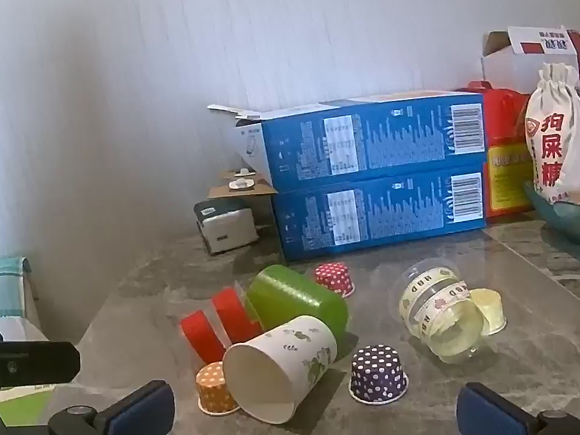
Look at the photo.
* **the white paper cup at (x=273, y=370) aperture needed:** 59 millimeters
